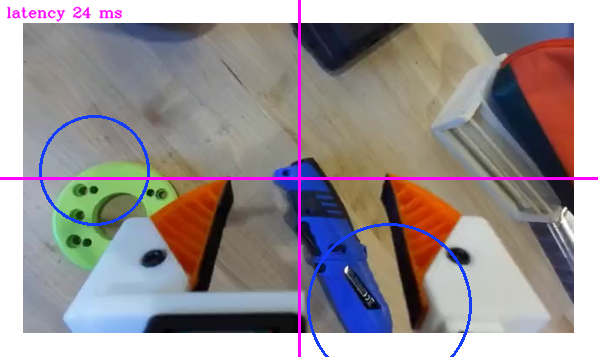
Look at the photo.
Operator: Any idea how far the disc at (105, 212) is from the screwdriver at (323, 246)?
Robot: 18 centimeters
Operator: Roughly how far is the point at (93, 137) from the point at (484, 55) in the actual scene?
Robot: 48 centimeters
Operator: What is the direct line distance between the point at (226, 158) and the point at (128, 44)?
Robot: 13 centimeters
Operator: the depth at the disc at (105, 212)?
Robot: 26 centimeters
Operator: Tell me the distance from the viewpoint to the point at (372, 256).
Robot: 34 centimeters
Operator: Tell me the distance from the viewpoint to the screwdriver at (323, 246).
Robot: 25 centimeters
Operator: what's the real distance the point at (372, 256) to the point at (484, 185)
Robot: 19 centimeters
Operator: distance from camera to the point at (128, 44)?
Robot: 28 centimeters
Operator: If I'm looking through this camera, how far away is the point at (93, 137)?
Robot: 26 centimeters
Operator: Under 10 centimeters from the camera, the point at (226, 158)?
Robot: no
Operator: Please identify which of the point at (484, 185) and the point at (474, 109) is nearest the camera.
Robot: the point at (474, 109)
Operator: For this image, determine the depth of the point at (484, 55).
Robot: 44 centimeters
